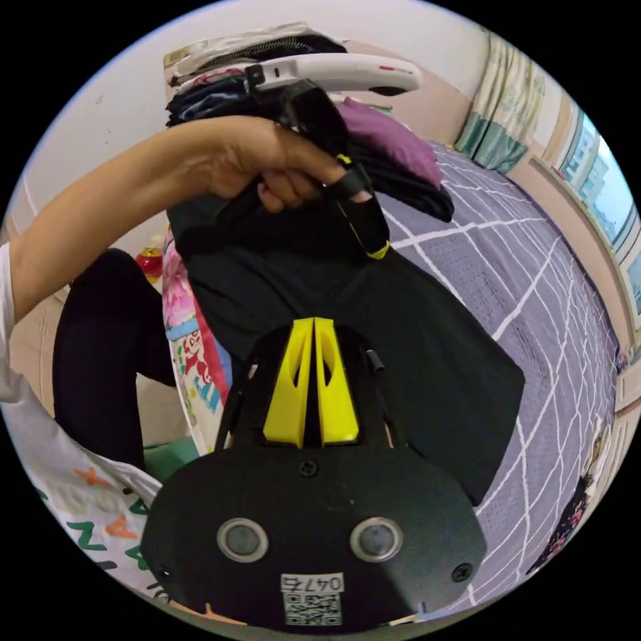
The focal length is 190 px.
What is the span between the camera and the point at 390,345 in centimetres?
16.2

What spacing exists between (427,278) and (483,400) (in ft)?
0.50

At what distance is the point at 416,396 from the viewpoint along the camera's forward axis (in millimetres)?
145

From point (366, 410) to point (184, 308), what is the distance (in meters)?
0.20

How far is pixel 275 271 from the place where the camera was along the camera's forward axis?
180mm

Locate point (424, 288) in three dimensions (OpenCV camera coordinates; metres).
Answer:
(0.115, -0.039, 0.188)

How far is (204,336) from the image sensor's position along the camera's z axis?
16.1cm

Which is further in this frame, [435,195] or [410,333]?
[435,195]

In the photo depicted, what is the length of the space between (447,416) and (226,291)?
242 mm

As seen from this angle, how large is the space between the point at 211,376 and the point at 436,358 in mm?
210

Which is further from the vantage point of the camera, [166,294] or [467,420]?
[166,294]

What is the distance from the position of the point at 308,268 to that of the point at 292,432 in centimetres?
15.9

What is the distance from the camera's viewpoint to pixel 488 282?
22.6 cm

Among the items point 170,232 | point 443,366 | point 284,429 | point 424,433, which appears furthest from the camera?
point 170,232

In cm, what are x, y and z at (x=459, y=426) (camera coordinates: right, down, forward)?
(13.3, 9.9, 13.7)

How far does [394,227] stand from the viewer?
24.2 cm

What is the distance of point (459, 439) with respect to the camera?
0.13 m

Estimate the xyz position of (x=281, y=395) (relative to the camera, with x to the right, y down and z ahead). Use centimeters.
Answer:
(-1.6, 2.9, 7.3)

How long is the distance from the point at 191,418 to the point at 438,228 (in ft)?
1.42

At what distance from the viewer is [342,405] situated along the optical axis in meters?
0.07

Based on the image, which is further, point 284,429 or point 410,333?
point 410,333

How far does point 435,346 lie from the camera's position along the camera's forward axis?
0.542 ft

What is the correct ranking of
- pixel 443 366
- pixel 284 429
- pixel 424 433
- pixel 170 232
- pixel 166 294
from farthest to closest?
pixel 170 232
pixel 166 294
pixel 443 366
pixel 424 433
pixel 284 429
